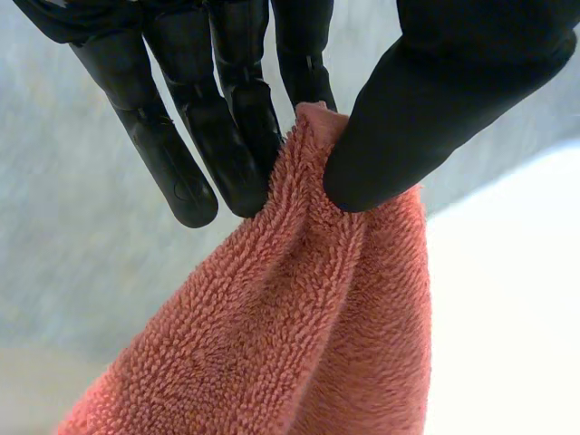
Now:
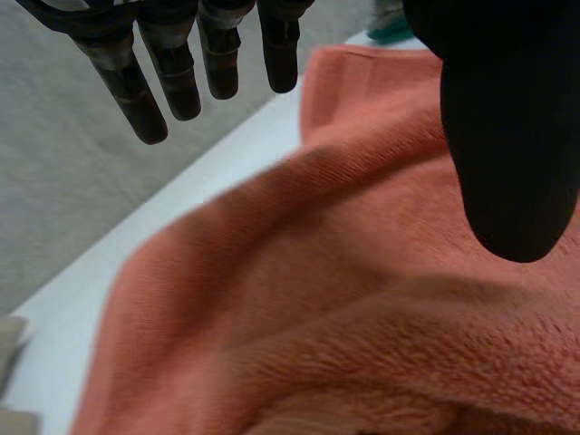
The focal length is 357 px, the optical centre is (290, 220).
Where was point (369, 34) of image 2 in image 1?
out of view
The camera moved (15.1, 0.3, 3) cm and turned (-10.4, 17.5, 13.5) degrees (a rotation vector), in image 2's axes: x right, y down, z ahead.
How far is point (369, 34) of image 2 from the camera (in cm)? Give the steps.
In image 1: out of view, so can't triangulate
Estimated depth ≈ 62.7 cm
